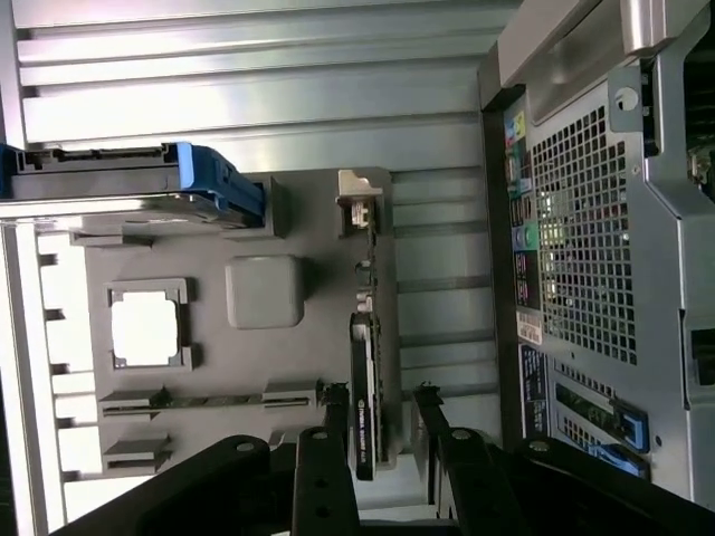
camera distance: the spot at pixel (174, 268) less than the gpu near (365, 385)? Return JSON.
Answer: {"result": false}
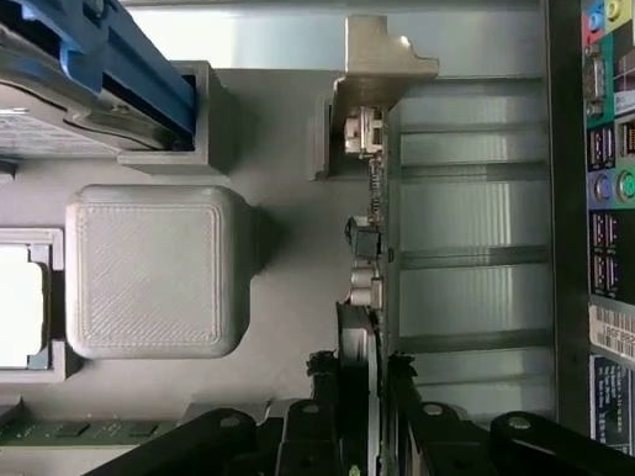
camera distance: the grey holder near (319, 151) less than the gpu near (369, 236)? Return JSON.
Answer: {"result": false}
